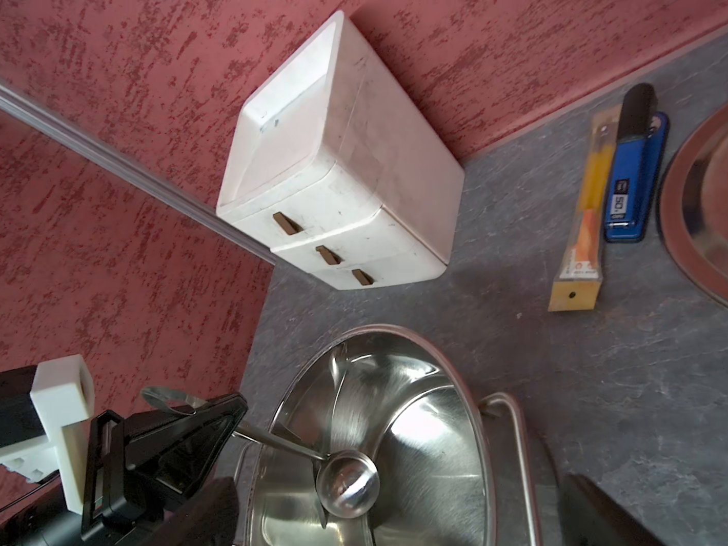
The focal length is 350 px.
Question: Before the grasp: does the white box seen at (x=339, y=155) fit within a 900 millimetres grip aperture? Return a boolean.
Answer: true

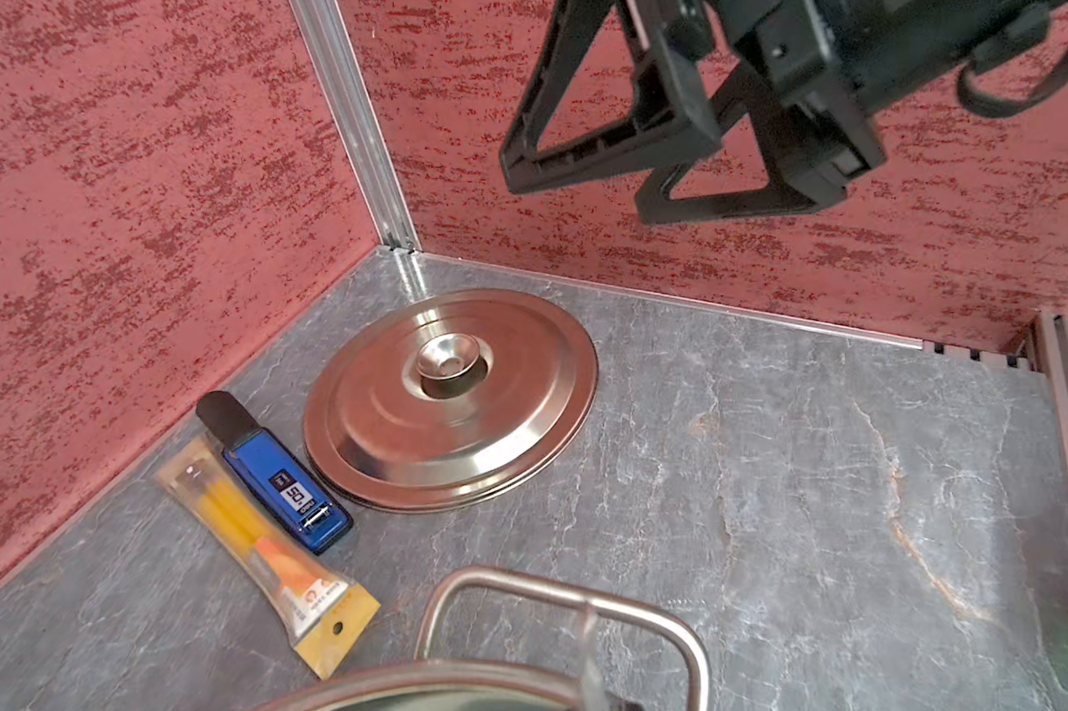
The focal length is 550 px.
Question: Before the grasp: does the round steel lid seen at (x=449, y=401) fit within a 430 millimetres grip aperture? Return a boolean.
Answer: true

